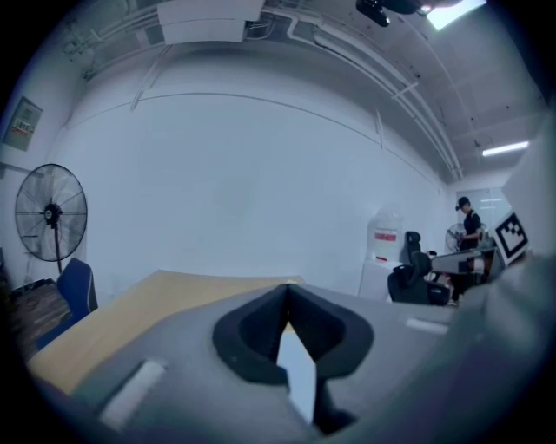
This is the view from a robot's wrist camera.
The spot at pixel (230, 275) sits 815 mm from the camera.
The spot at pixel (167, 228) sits 685 mm from the camera.
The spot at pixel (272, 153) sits 925 mm from the camera.
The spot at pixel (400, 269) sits 629 mm from the camera.
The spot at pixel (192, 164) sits 751 mm from the camera.
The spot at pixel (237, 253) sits 834 mm from the camera.
